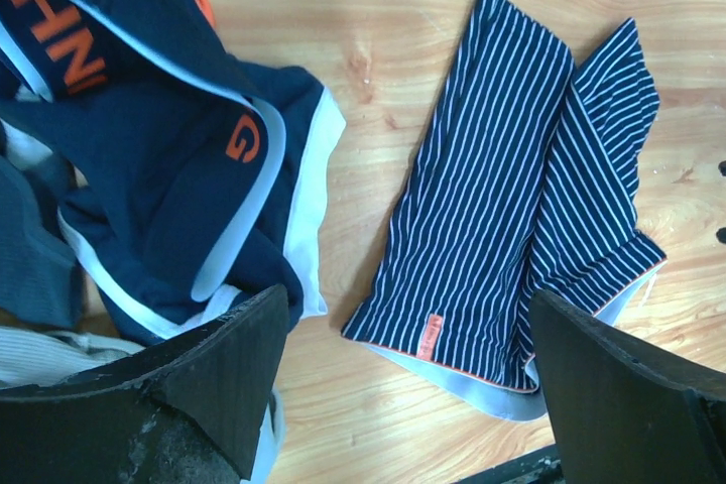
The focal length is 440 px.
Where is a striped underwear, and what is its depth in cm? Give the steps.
Pixel: (512, 222)
Endpoints: (461, 398), (609, 38)
Apparent size = sqrt((609 - 461)**2 + (398 - 38)**2) = 389 px
Physical size ~ 26.1 cm
Depth = focal length * physical size / apparent size = 440 * 26.1 / 389 = 29.5 cm
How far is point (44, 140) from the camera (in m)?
0.169
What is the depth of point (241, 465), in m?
0.107
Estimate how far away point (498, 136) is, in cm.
27.9
